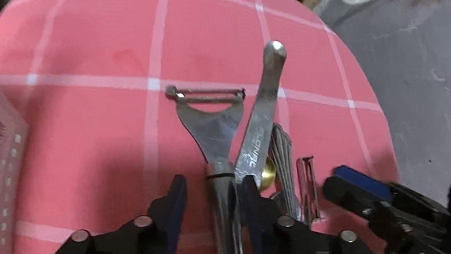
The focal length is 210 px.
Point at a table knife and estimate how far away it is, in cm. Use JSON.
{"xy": [266, 108], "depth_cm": 16.0}
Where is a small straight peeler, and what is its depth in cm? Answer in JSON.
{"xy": [307, 184], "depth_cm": 14.8}
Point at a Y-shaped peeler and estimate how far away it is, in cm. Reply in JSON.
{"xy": [213, 135], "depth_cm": 14.3}
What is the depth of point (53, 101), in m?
0.117
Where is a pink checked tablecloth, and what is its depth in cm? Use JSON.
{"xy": [96, 51], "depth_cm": 13.8}
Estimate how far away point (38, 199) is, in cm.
9.2
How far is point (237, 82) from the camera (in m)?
0.164
